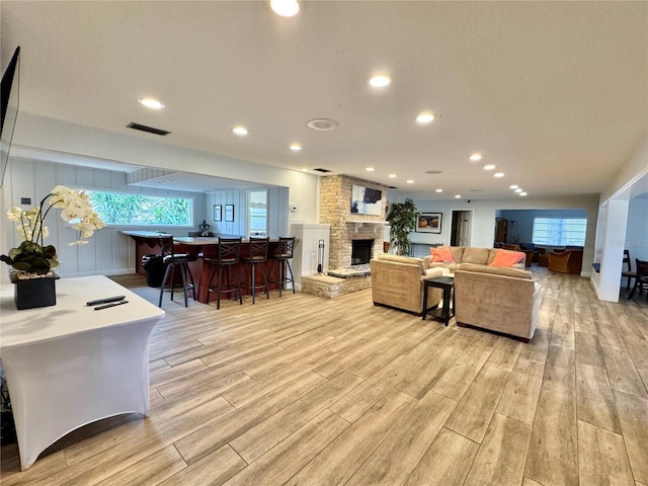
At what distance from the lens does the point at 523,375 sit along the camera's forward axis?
2654mm

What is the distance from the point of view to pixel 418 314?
13.9 feet

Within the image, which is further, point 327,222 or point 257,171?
point 327,222

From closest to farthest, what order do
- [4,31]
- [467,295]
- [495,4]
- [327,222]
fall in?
[495,4] → [4,31] → [467,295] → [327,222]

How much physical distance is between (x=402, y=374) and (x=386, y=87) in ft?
7.85

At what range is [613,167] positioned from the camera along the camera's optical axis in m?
4.43

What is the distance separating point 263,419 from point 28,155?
614cm

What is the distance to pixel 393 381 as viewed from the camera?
2488 mm

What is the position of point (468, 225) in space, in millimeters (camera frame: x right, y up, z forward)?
(5385, 661, 10695)

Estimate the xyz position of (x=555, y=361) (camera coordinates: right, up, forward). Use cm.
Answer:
(237, -122, 294)

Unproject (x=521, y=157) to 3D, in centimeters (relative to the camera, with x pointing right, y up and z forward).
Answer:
(272, 117, 393)

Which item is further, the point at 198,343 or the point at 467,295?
the point at 467,295

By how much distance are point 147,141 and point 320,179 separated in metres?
3.24

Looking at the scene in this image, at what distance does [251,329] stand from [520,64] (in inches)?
138

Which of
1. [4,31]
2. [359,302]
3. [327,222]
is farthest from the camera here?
[327,222]

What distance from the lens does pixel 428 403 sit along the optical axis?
220 cm

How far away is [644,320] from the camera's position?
14.3ft

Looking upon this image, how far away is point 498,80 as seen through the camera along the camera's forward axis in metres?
1.90

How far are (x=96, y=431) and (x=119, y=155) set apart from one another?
2.97 m

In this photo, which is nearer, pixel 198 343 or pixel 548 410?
pixel 548 410

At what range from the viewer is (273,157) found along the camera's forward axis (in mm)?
4410

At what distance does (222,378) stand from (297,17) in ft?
8.51

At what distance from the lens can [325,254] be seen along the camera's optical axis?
19.7 ft
